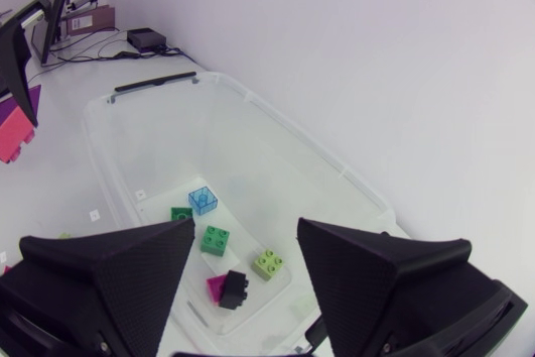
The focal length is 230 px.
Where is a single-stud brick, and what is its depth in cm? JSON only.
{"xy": [203, 200], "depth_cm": 33.0}
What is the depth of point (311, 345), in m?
0.09
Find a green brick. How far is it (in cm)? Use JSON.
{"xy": [268, 264], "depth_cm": 27.8}
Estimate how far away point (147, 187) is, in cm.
32.0
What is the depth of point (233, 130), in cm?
29.8
